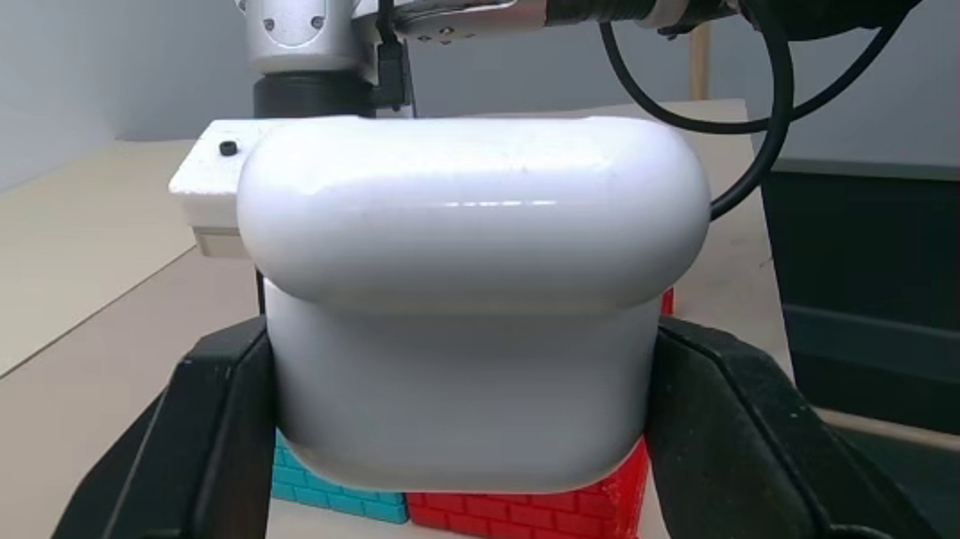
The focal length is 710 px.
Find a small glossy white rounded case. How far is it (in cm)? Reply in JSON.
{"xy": [468, 273], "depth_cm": 7.3}
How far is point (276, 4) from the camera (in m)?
0.247
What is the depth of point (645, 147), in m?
0.072
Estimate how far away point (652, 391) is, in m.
0.092
